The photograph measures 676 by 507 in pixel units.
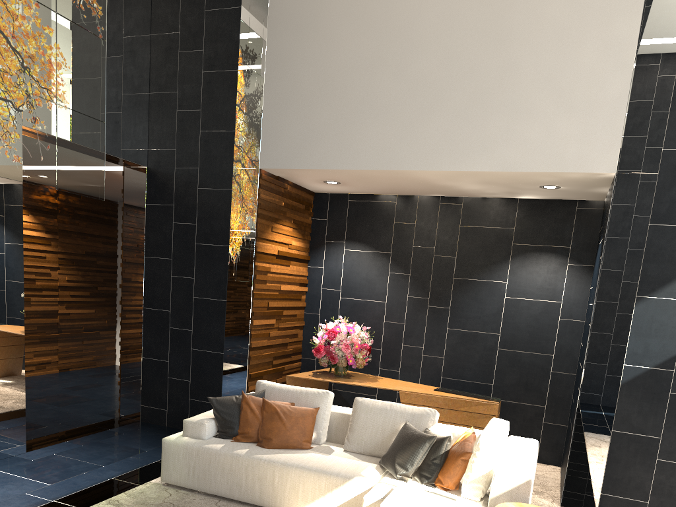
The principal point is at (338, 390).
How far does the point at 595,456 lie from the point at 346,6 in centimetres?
453

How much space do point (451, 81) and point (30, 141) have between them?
3341 millimetres

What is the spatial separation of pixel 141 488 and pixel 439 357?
140 inches

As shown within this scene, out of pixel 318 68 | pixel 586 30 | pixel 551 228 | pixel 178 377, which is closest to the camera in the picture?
pixel 586 30

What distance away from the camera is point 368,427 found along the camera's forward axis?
14.9 feet

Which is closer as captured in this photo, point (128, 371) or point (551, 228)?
point (551, 228)

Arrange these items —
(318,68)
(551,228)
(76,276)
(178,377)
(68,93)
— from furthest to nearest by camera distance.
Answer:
1. (76,276)
2. (178,377)
3. (551,228)
4. (318,68)
5. (68,93)

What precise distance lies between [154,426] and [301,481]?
291 cm

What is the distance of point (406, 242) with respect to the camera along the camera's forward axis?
6474 mm

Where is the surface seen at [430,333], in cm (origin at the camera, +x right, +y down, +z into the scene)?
(106, -66, 652)

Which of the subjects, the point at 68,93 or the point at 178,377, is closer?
the point at 68,93

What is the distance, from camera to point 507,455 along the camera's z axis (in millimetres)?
3955

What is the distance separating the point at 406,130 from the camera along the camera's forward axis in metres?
5.05

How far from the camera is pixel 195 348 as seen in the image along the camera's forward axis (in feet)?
20.3

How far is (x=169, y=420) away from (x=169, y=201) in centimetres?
239

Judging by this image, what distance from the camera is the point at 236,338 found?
5972 millimetres

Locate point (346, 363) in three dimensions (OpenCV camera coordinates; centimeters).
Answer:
(9, -29, 614)

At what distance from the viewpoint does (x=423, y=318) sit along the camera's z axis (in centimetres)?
652

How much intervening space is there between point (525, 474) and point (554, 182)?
291 cm

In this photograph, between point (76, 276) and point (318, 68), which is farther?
point (76, 276)

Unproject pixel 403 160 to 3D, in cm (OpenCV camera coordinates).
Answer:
(58, -206, 509)

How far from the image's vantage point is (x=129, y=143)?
5791 mm

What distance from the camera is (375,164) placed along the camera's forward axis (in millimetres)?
5189
